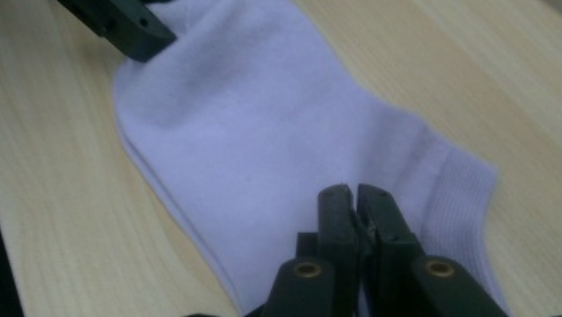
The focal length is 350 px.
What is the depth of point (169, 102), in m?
0.12
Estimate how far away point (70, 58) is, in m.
0.15
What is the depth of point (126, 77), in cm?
14.1
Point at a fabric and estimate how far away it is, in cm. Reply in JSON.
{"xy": [253, 128], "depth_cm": 11.7}
